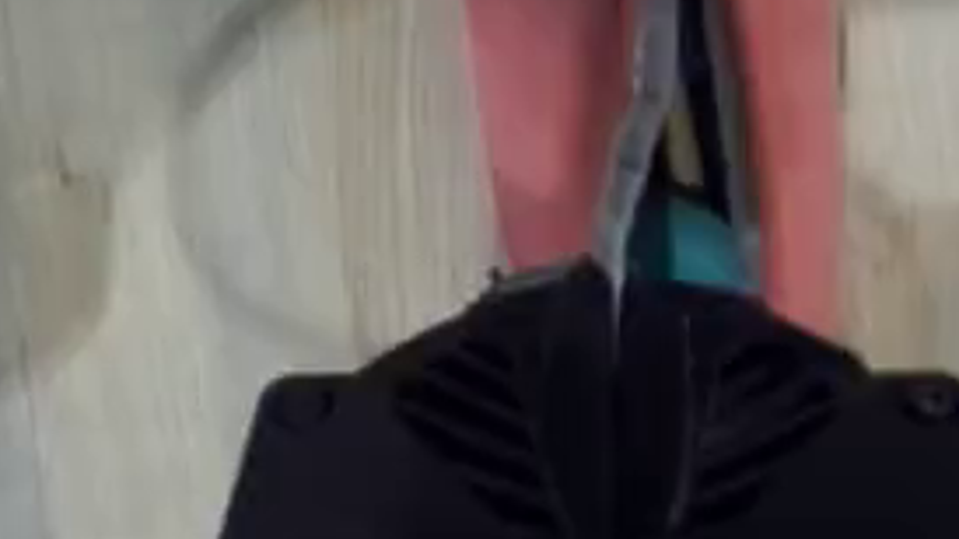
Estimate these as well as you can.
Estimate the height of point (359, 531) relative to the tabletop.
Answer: 231mm
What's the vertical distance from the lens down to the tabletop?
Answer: 336mm
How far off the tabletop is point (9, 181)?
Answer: 0mm
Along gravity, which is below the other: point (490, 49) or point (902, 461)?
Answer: Point (490, 49)
